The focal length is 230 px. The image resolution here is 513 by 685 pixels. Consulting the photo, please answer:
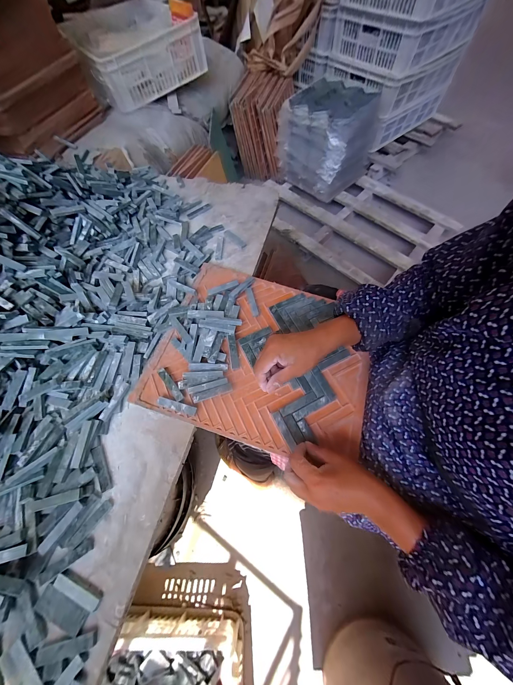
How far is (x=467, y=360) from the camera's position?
24.2 cm

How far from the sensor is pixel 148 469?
339 mm

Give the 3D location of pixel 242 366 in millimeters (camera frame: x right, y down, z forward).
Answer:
(-25, 42, 402)

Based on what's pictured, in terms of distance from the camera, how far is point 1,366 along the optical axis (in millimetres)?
366

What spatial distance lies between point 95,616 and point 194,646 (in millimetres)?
364

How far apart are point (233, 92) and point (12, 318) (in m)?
1.521

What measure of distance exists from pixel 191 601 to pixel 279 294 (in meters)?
0.803

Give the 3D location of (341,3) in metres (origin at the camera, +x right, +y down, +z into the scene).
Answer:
(0.359, -1.427, 0.990)

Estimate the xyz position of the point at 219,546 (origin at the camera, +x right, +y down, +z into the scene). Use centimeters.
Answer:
(-10.5, 57.9, 66.6)

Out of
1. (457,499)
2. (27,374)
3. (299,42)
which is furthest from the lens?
(299,42)

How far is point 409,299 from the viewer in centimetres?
33.3

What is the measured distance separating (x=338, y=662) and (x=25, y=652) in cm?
55.6

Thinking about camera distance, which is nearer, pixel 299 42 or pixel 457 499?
pixel 457 499

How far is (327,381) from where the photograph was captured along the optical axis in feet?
1.302

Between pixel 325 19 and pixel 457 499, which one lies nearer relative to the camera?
pixel 457 499

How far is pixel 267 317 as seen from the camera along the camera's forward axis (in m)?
0.436

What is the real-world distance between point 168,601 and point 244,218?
3.197ft

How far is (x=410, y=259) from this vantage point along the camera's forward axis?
0.955m

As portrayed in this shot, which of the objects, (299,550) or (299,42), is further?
(299,42)

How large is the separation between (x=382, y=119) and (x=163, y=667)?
2038 mm

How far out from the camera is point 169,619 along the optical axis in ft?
1.856

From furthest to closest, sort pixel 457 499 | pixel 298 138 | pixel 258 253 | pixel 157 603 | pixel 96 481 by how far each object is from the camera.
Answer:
pixel 298 138
pixel 157 603
pixel 258 253
pixel 96 481
pixel 457 499

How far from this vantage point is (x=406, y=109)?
45.42 inches
